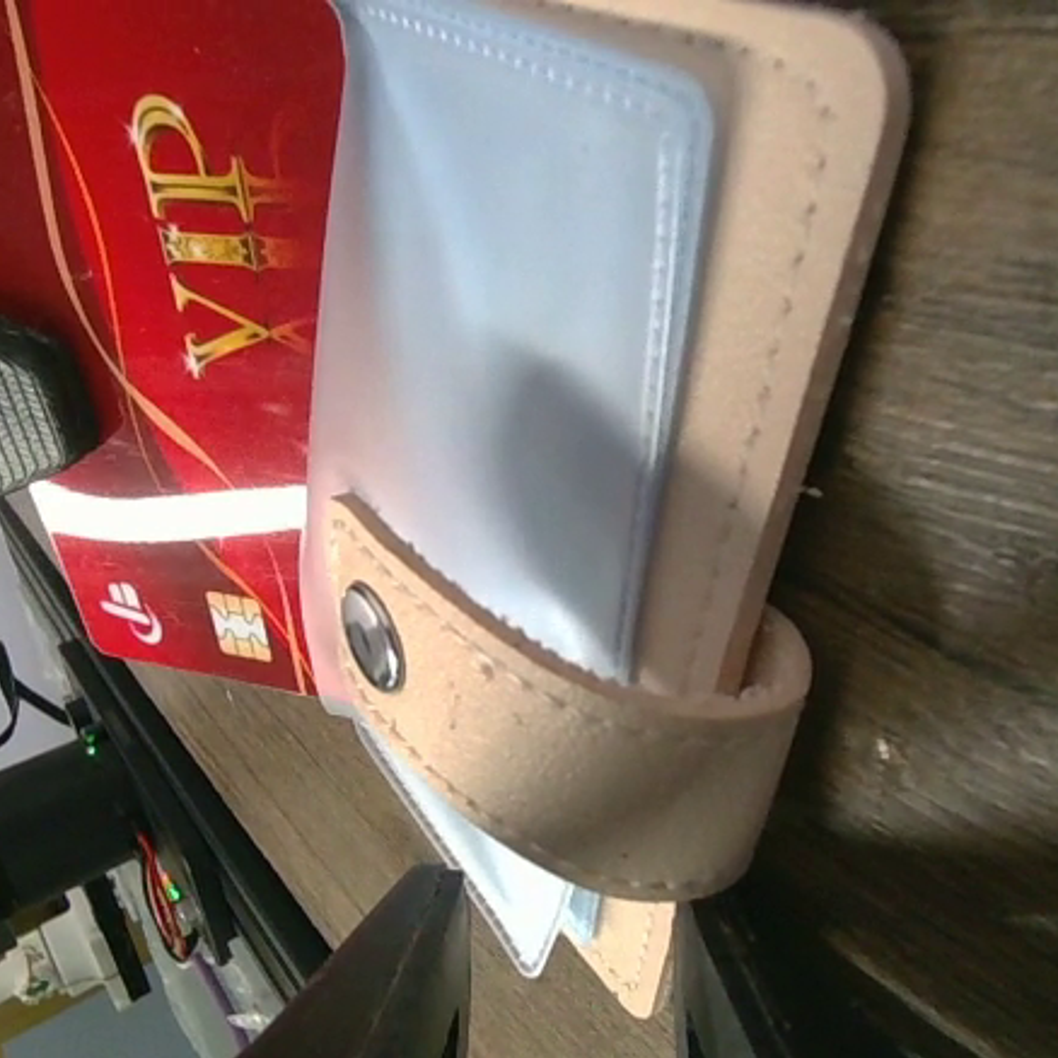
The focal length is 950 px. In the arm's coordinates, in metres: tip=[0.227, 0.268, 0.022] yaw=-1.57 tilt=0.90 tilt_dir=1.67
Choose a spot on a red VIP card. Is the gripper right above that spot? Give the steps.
Red VIP card: pixel (119, 163)
Going straight down, the gripper lands at: (634, 881)
Error right in the picture ≈ -0.060 m
Error up in the picture ≈ 0.067 m
Picture right, in the arm's axes = (cos(yaw), sin(yaw)) = (cos(-1.57), sin(-1.57)) = (0.001, -1.000)
Picture up, in the arm's axes = (-sin(yaw), cos(yaw)) = (1.000, 0.001)
Move = error right × picture right + error up × picture up = -0.060 × (0.001, -1.000) + 0.067 × (1.000, 0.001) = (0.067, 0.060) m
Goal = tip + move = (0.227, 0.268) + (0.067, 0.060) = (0.294, 0.328) m
Distance to move = √(0.067² + 0.060²) = 0.090 m
Lined up (within 0.02 m)? 0.090 ≥ 0.02, so no
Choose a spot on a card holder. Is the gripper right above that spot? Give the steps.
Card holder: pixel (607, 206)
Going straight down, the gripper lands at: (634, 881)
Error right in the picture ≈ -0.003 m
Error up in the picture ≈ 0.067 m
Picture right, in the arm's axes = (cos(yaw), sin(yaw)) = (cos(-1.57), sin(-1.57)) = (0.001, -1.000)
Picture up, in the arm's axes = (-sin(yaw), cos(yaw)) = (1.000, 0.001)
Move = error right × picture right + error up × picture up = -0.003 × (0.001, -1.000) + 0.067 × (1.000, 0.001) = (0.067, 0.003) m
Goal = tip + move = (0.227, 0.268) + (0.067, 0.003) = (0.294, 0.271) m
Distance to move = √(0.067² + 0.003²) = 0.067 m
Lined up (within 0.02 m)? 0.067 ≥ 0.02, so no
